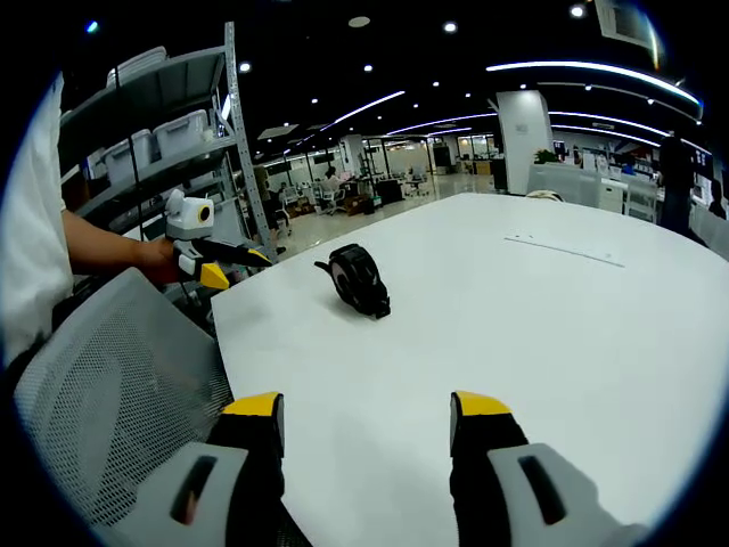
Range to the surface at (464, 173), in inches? 202.4
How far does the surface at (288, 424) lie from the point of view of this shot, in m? 0.189
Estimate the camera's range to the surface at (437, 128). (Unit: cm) 482.4
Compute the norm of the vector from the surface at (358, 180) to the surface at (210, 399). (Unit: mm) 5070
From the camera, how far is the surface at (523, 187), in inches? 155.9
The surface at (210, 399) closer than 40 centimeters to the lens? yes
